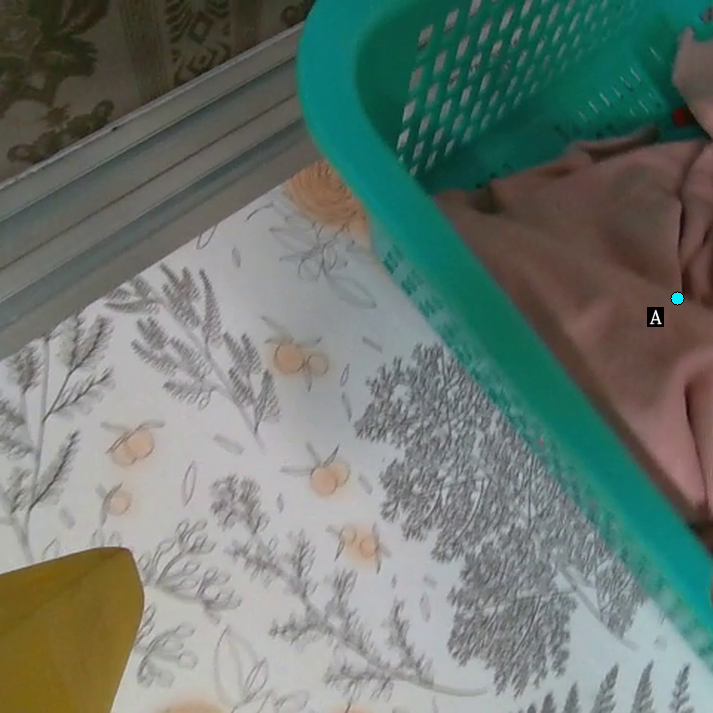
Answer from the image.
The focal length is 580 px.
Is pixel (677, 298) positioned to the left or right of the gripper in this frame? right
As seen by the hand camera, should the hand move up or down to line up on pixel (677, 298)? up
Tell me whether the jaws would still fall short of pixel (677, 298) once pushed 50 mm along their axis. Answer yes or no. Yes
